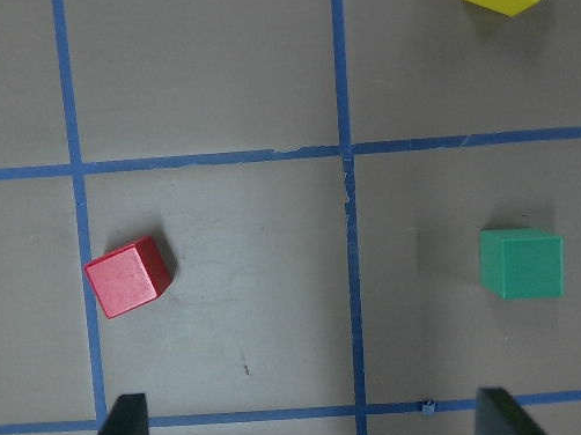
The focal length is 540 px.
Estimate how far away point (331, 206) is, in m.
0.477
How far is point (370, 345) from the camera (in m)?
0.490
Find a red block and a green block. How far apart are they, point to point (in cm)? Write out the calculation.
Red block: pixel (130, 277), depth: about 43.7 cm
Green block: pixel (521, 259), depth: about 42.7 cm
Offset in the image plane: about 31.4 cm
Depth offset = 43.7 - 42.7 = 1.0 cm
Distance = sqrt(offset in the image plane^2 + depth offset^2) = sqrt(31.4^2 + 1.0^2) = 31.4 cm
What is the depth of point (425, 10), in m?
0.457
